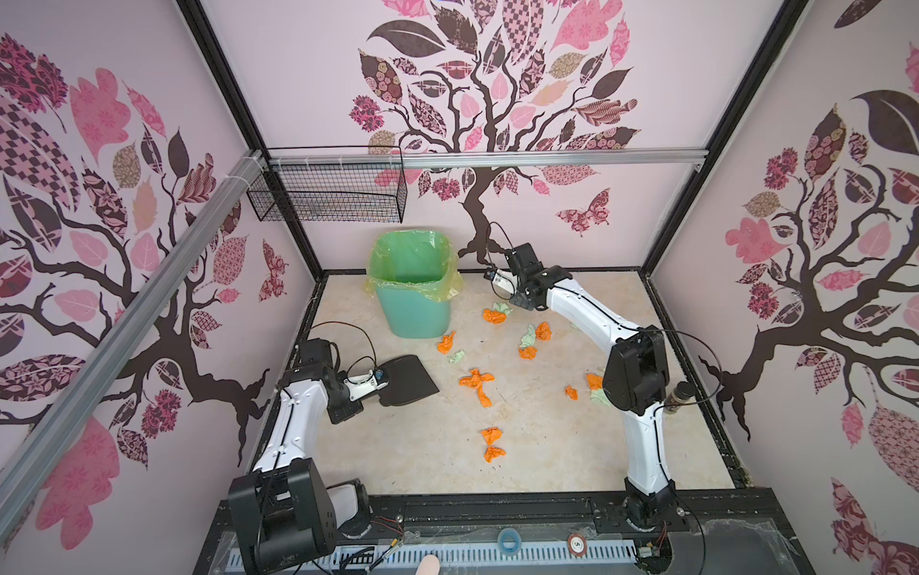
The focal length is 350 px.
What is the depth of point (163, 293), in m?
0.60
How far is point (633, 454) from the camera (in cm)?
64.1
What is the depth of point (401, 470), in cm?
82.8
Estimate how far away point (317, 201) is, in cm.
106.9
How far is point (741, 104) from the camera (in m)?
0.83
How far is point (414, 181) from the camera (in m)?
1.01
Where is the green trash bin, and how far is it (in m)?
(414, 274), 1.029 m
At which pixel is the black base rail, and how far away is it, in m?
(401, 523), 0.746 m
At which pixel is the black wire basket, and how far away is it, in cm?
(376, 193), 81.9 cm
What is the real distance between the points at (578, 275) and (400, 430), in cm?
78.9
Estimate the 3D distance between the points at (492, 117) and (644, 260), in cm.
74.9
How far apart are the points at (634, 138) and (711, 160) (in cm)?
21.5
